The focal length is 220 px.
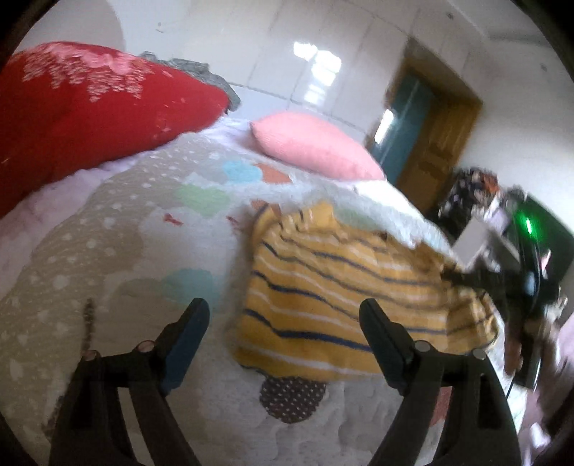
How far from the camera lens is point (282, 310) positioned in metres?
0.16

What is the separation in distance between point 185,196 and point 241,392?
25.5 cm

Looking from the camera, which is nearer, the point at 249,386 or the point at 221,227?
the point at 249,386

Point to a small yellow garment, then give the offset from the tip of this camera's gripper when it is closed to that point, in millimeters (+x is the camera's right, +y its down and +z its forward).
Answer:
(334,286), offset (50, 13, 83)

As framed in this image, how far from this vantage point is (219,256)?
22.2 centimetres

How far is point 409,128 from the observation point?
2608mm

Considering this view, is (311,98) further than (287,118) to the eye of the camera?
Yes

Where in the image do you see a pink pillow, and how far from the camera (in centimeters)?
(316, 143), 54.2 centimeters

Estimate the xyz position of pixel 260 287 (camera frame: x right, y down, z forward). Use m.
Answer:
(-0.018, 0.037, 0.165)

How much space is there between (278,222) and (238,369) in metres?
0.17

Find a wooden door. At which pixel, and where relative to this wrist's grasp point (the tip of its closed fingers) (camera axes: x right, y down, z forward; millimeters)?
(438, 150), offset (2021, -1198, 2065)

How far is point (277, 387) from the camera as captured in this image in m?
0.13

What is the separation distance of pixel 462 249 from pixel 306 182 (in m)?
1.70

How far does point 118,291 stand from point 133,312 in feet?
0.08

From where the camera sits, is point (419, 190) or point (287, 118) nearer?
point (287, 118)

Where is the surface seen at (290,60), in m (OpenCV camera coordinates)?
(0.059, -1.604, 1.490)

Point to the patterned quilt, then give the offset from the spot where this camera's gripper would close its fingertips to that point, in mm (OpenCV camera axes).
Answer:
[126,251], offset (-150, -24, 40)

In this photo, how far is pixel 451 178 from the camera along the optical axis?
1927mm

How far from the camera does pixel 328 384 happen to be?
0.470 feet

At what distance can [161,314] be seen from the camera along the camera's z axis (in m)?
0.14

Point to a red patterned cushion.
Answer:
(90, 107)

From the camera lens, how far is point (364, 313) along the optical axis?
10.0cm
